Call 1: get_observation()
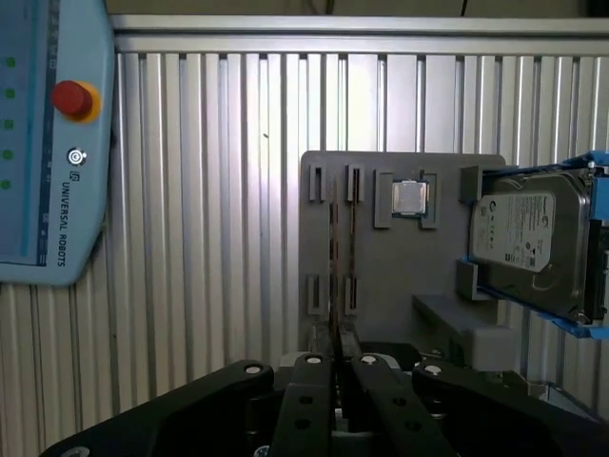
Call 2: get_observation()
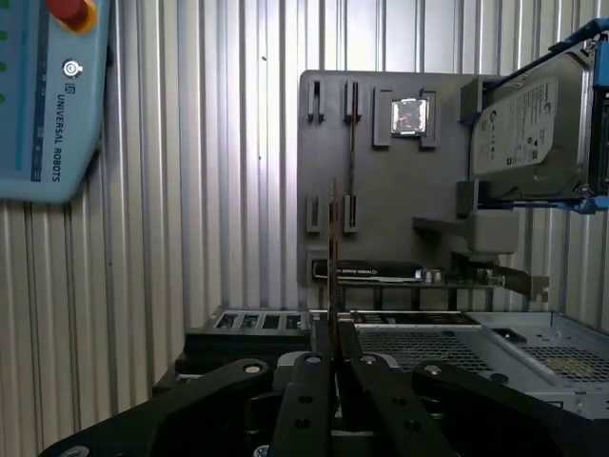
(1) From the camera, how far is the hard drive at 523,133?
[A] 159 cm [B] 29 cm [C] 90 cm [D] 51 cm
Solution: B
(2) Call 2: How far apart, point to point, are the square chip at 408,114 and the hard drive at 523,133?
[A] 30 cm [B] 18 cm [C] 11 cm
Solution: C
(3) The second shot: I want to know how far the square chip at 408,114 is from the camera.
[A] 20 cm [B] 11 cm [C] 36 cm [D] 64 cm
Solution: C
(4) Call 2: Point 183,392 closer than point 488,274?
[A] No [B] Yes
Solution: B
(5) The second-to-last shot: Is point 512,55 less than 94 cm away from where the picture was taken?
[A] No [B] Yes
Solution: B
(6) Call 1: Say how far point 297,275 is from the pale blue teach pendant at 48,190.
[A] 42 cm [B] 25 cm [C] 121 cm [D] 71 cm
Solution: B
